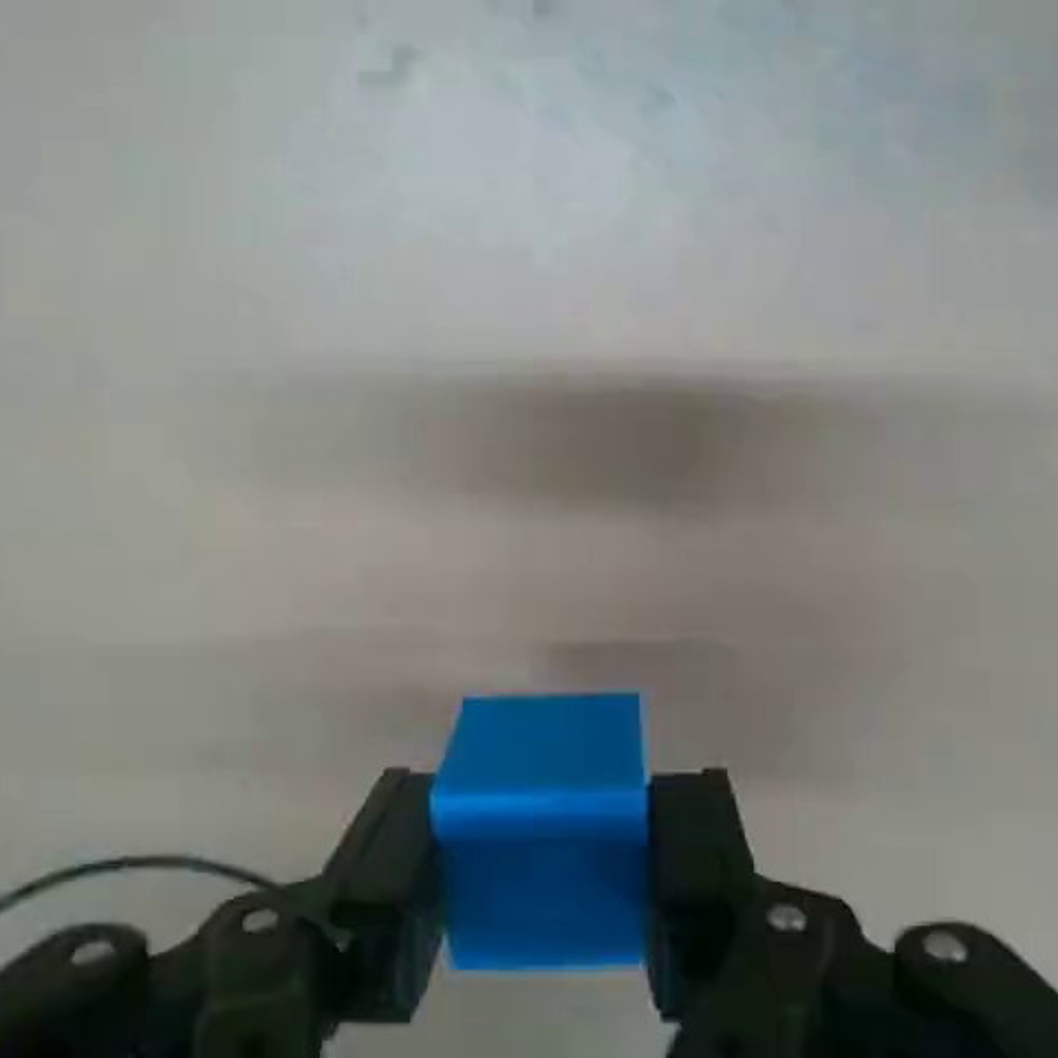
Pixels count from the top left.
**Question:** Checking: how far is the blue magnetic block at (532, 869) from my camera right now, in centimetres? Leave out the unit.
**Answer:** 12.6

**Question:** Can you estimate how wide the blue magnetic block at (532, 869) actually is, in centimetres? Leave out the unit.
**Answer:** 3.1

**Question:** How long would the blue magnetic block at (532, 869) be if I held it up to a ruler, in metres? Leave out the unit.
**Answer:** 0.044

